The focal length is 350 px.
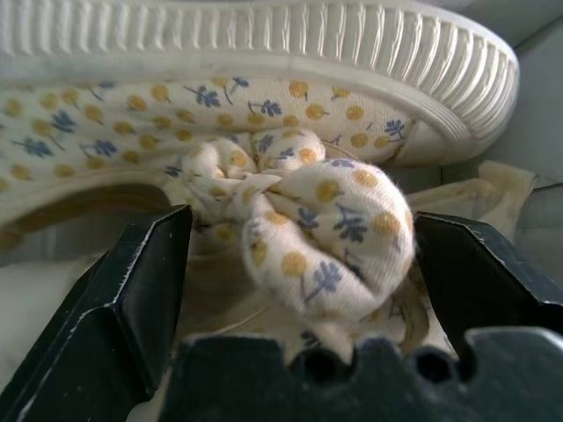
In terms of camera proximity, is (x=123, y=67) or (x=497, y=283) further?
(x=123, y=67)

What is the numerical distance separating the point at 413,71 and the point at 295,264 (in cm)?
6.8

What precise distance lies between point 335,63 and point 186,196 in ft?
0.191

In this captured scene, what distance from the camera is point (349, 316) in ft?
0.215

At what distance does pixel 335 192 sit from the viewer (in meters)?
0.071

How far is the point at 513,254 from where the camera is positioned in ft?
0.223

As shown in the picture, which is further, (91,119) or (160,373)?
(91,119)

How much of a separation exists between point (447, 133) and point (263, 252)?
0.076m

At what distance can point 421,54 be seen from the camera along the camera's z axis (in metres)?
0.095

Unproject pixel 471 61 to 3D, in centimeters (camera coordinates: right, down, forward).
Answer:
(5.6, -4.3, 9.9)

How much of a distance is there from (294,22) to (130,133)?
0.060m

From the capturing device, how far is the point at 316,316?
65 millimetres

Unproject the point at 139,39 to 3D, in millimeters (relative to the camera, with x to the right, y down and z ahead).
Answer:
(-37, -47, 93)

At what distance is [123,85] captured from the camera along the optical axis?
9.9cm

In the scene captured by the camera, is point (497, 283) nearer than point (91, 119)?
Yes

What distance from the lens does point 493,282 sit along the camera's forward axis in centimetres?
6.7

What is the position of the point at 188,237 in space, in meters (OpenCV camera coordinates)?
(-0.025, 0.008, 0.099)

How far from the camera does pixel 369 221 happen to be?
6.6 centimetres

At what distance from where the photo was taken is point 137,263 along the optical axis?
6.6 centimetres

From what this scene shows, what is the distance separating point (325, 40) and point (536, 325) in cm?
8.1

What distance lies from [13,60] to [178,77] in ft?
0.144
